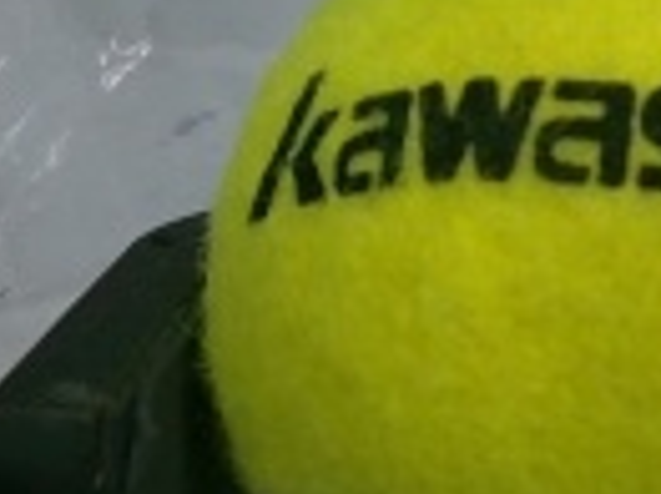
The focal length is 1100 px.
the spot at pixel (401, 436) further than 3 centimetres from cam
Yep.

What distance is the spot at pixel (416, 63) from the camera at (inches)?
About 2.6 inches.

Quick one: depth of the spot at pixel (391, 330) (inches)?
About 2.4 inches.

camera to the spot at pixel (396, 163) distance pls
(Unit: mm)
About 63 millimetres.

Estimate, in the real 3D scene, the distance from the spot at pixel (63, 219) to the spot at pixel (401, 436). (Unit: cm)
About 24.1 centimetres.

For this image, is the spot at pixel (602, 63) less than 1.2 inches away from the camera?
Nope.

